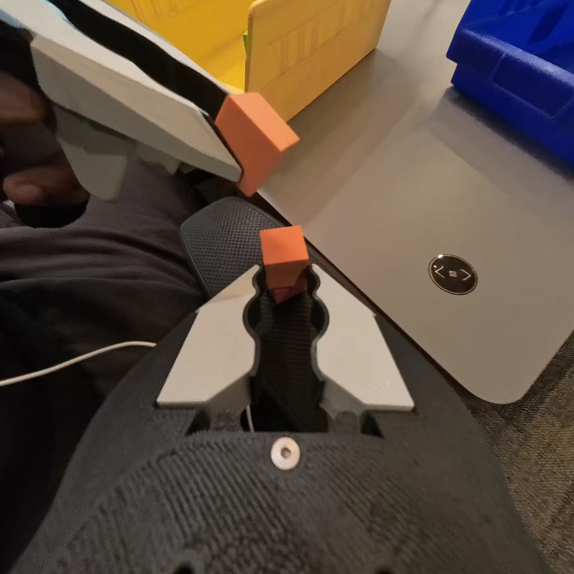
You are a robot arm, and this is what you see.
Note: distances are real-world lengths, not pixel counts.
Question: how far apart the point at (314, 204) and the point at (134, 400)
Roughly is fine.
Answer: 8 inches

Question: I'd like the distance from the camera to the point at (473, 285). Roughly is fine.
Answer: 7 inches

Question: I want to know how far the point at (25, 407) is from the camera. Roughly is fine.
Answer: 5 inches

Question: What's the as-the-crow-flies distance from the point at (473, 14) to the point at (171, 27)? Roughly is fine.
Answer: 13 inches

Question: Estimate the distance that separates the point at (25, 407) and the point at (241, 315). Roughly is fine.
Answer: 5 inches

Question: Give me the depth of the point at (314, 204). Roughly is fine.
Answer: 9 inches

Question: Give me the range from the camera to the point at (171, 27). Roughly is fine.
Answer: 12 inches

